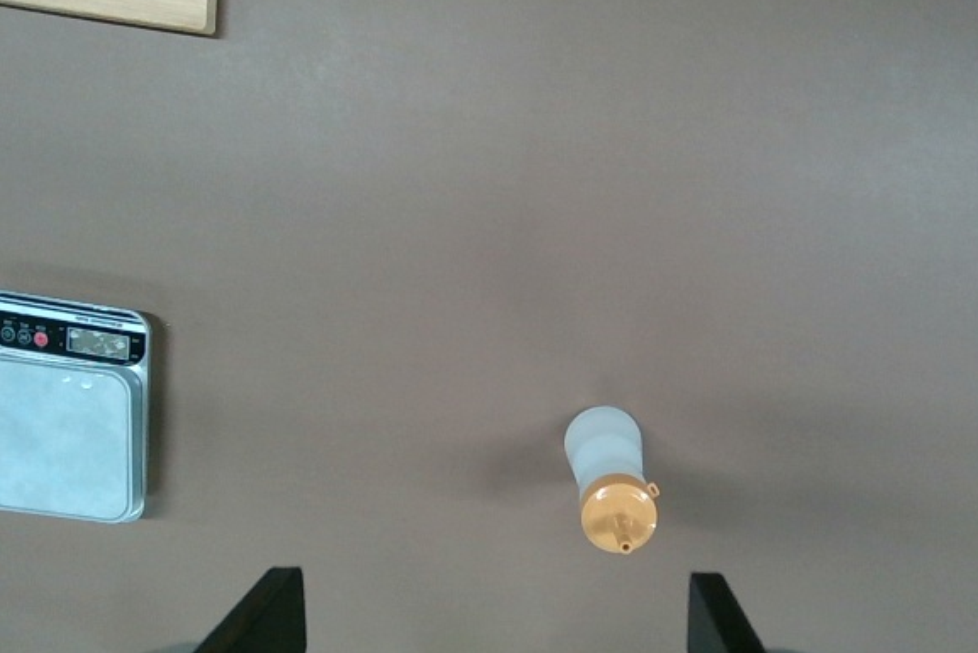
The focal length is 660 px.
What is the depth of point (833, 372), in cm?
59.7
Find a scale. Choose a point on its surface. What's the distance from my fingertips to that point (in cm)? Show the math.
Where the fingertips would meet: pixel (501, 586), depth: about 16.4 cm
Scale: pixel (72, 357), depth: about 57.6 cm
Ahead = object depth - fingertip depth = 57.6 - 16.4 = 41.2 cm
Right of the fingertips: about -40.9 cm
Down from the fingertips: about -5.1 cm
Distance = sqrt(ahead^2 + right^2 + down^2) = sqrt(41.2^2 + (-40.9)^2 + (-5.1)^2) = 58.3 cm
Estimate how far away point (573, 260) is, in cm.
57.8
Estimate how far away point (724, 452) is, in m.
0.61
